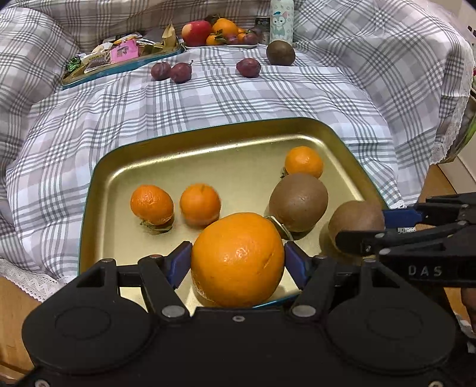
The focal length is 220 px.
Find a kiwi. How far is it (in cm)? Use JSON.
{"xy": [300, 198], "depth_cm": 19.7}
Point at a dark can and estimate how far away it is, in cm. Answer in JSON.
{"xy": [261, 22], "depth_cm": 48.6}
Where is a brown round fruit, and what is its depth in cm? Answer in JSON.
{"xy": [354, 215], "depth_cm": 17.3}
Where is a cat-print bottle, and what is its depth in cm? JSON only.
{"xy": [281, 18], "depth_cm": 43.9}
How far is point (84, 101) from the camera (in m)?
0.33
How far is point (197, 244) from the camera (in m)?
0.14
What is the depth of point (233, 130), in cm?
27.6
